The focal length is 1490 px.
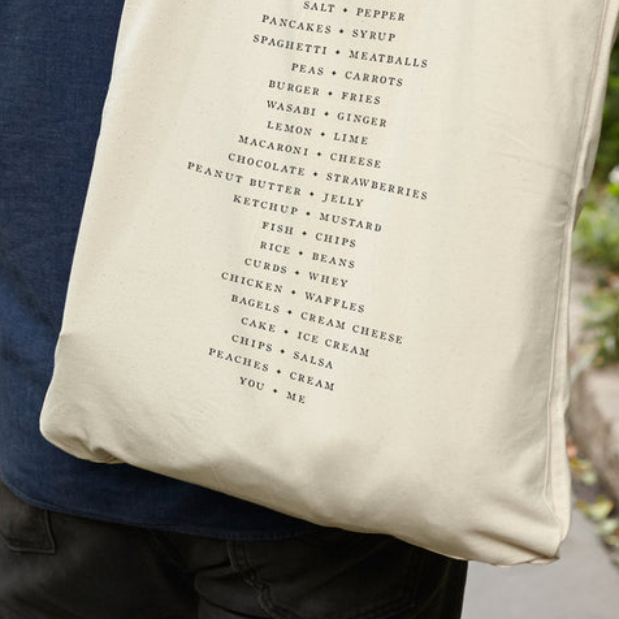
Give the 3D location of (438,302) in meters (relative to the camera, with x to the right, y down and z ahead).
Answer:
(0.10, -0.01, 1.11)

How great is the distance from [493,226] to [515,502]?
20 centimetres

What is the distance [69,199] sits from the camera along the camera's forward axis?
1414 millimetres

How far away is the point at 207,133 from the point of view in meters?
1.20

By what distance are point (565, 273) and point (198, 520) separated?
447mm

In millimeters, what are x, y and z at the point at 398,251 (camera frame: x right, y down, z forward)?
(67, -44, 1122)

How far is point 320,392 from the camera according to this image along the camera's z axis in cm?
115

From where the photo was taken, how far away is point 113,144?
1.24 metres

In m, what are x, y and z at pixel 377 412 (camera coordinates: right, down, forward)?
(0.05, 0.08, 1.12)

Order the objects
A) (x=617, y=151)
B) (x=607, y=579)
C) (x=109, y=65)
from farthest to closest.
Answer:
(x=617, y=151) → (x=607, y=579) → (x=109, y=65)

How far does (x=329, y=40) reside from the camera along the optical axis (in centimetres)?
115

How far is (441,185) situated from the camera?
3.64 feet

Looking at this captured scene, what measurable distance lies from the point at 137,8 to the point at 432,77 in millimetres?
281

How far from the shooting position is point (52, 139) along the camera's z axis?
1.41 metres

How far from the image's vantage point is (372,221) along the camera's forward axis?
113 centimetres

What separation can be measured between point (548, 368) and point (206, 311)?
10.9 inches

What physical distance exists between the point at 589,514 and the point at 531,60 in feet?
9.81

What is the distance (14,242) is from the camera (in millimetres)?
1468

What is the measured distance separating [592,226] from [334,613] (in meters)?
4.01

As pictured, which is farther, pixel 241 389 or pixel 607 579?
pixel 607 579

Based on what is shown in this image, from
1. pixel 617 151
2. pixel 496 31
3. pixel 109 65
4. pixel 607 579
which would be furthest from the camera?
pixel 617 151

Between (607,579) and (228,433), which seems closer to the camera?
(228,433)

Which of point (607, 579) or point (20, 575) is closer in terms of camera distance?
point (20, 575)
